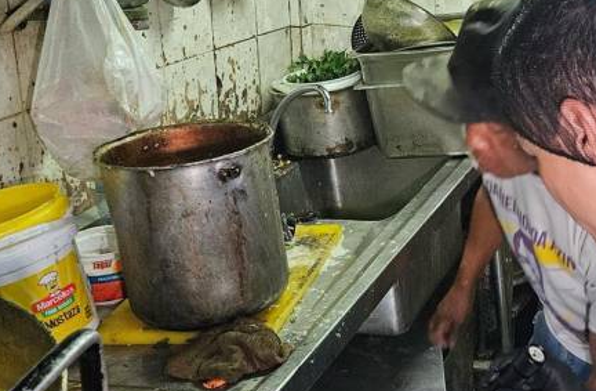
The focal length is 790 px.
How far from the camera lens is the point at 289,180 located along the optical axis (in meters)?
2.78

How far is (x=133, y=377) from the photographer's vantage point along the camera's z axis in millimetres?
1521

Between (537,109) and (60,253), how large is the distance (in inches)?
39.1

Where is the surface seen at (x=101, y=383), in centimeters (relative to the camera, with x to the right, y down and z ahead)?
(-21, 20, 88)

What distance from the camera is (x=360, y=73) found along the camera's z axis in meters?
2.95

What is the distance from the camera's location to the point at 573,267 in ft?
6.12

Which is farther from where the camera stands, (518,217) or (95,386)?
(518,217)

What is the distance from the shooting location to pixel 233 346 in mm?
1480

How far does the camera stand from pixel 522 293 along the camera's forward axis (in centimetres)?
376

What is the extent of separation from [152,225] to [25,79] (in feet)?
2.42

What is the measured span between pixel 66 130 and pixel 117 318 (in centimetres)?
48

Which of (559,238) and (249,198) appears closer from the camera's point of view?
(249,198)

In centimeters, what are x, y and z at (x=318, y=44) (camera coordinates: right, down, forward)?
(9, -64, 335)

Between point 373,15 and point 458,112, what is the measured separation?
65.3 inches

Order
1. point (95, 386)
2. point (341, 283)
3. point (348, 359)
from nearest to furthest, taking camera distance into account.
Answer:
point (95, 386)
point (341, 283)
point (348, 359)

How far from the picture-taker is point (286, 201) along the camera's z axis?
2.74 m

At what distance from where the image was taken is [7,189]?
5.92 feet

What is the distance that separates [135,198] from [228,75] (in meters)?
1.44

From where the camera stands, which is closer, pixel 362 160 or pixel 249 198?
pixel 249 198

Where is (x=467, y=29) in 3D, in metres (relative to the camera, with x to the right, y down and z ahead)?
(0.31, -0.30, 1.43)

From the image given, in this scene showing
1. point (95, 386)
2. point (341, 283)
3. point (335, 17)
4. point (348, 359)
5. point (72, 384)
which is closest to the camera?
point (95, 386)

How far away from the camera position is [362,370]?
255 cm

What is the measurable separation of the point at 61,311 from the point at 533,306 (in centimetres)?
274
